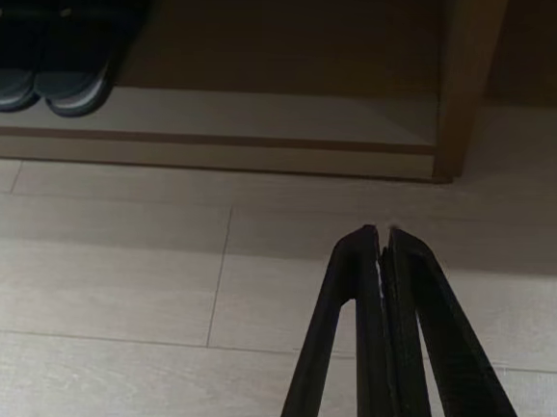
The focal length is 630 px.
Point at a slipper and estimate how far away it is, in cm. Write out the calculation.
Pixel: (103, 15)
Edge pixels: (59, 18), (126, 50)
Span in pixels = √((126 - 59)² + (50 - 18)²) = 74 px
Physical span ≈ 10.0 cm
Depth = focal length × physical span / span in pixels = 630 × 10.0 / 74 = 85.1 cm
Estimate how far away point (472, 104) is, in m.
0.696
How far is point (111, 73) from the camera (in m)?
0.830
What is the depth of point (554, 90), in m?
0.892
